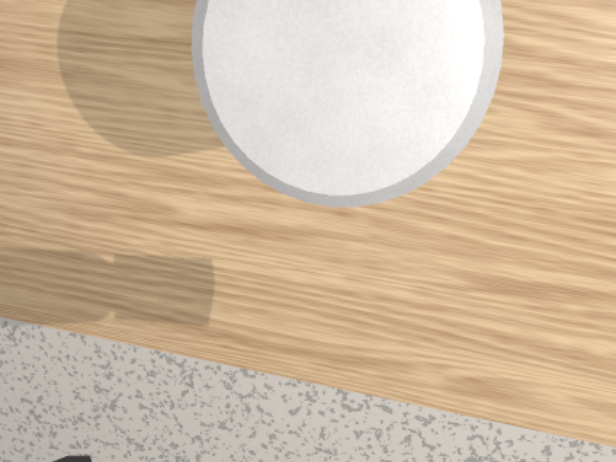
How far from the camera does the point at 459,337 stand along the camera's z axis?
271mm

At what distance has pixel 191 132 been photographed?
0.26m

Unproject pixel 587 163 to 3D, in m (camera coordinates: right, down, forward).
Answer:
(0.112, -0.027, 0.235)

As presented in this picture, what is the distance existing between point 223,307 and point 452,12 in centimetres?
20.5

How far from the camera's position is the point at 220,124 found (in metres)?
0.13

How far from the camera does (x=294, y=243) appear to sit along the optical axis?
0.886 ft

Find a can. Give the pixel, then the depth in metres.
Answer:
(346, 54), 0.120 metres

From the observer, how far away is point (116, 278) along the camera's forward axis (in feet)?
0.97

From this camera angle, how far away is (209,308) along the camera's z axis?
0.29 metres

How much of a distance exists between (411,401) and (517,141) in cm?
13.7

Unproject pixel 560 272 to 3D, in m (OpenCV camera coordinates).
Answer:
(0.110, 0.018, 0.252)

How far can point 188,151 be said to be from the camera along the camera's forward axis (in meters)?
0.26

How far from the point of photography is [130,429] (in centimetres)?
33.0
